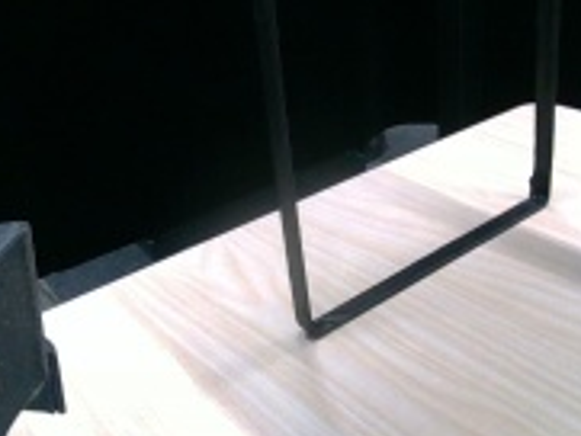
Say which is more distant from the camera: pixel (399, 100) or pixel (142, 290). Tell me briefly. Pixel (399, 100), by depth.
From where this photo was taken, how far away is pixel (152, 187) (cm)? Tell me briefly. Roughly 135.0cm from the viewpoint.
the depth at pixel (146, 370) (cm)? Tell me briefly. Roughly 35.2cm from the viewpoint.
Along the viewing direction, how far away is pixel (431, 206) (cm)? Tell me briefly. Estimated at 46.9cm.
